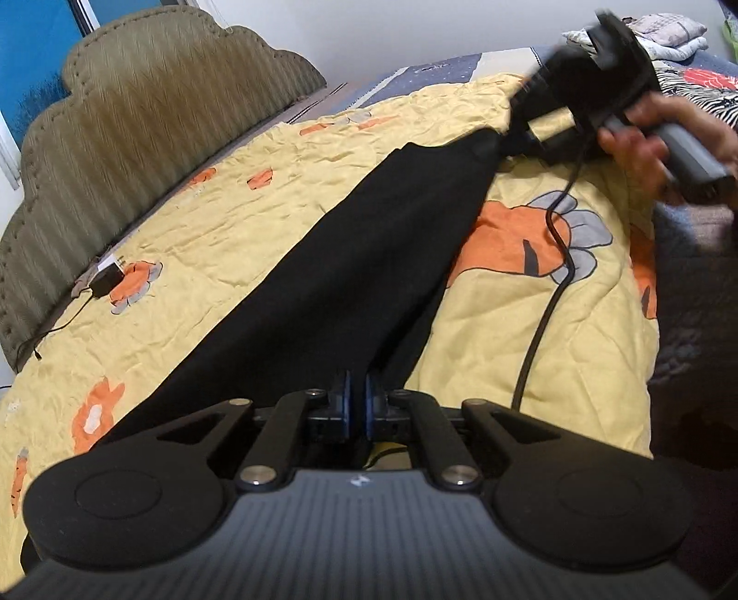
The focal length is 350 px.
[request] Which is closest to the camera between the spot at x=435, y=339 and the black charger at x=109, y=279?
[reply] the spot at x=435, y=339
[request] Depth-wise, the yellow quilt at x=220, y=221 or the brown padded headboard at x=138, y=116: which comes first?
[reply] the yellow quilt
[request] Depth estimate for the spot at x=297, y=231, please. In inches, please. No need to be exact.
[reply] 12 inches
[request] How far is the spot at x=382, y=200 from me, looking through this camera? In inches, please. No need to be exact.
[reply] 11 inches
